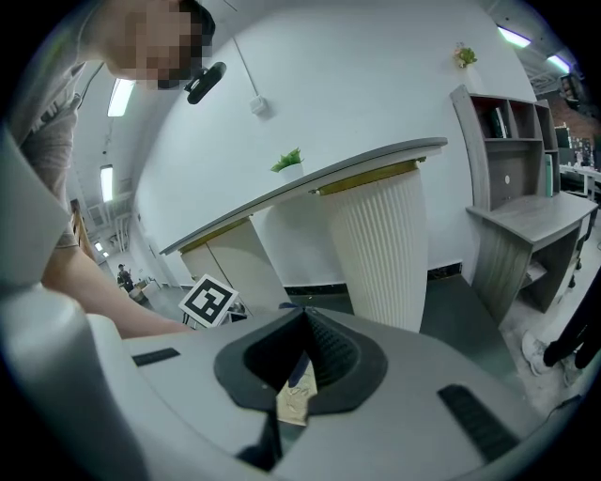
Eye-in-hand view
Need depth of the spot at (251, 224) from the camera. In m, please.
Around 0.694 metres.
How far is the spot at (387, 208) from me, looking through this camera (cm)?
Around 25.6 centimetres.
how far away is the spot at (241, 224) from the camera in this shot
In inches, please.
Around 24.4 inches.
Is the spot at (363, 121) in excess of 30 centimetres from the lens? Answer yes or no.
Yes.
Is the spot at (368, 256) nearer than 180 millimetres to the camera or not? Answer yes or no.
No.
